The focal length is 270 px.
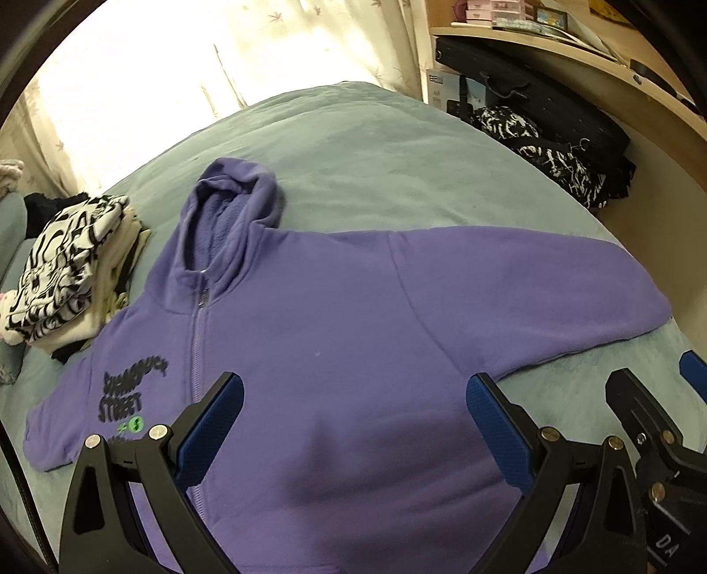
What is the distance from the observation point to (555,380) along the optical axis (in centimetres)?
17.9

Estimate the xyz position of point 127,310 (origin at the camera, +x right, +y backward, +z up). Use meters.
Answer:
(-0.336, -0.303, -0.017)

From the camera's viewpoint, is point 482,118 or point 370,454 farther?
point 482,118

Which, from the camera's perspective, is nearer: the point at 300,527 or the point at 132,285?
the point at 300,527

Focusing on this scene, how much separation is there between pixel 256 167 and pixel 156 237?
25.4cm

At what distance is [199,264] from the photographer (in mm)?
335

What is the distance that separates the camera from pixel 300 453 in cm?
18.4

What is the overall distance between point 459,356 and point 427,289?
7.7cm

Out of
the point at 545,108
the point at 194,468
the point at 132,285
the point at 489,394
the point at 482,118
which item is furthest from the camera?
the point at 482,118

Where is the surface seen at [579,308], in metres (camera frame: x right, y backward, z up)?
(0.228, -0.202, -0.009)

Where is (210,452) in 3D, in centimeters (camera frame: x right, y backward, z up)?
(-4.8, -7.2, -5.2)

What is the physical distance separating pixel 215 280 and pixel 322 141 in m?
0.378

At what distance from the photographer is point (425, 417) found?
0.184 m

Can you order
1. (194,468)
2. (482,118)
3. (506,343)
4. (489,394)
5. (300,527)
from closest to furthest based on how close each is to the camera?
(194,468) < (489,394) < (300,527) < (506,343) < (482,118)

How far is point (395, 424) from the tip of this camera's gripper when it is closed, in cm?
8.7

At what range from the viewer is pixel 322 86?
83.1 centimetres

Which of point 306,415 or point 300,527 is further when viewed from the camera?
point 306,415

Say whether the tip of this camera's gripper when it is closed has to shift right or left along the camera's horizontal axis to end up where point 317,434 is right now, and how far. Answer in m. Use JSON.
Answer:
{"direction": "left", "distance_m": 0.027}

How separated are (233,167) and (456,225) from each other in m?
0.383

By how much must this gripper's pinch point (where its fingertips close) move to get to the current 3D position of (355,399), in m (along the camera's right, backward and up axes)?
(0.002, -0.069, -0.042)

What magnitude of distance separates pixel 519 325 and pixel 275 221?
32.6cm

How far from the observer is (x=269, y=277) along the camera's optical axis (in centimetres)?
30.1

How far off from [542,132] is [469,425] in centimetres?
86.8

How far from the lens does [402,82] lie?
0.880 m

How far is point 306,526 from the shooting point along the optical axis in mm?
141

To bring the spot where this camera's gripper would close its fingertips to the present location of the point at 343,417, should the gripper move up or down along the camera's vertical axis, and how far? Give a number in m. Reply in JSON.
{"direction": "down", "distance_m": 0.056}

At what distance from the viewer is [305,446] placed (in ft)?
0.612
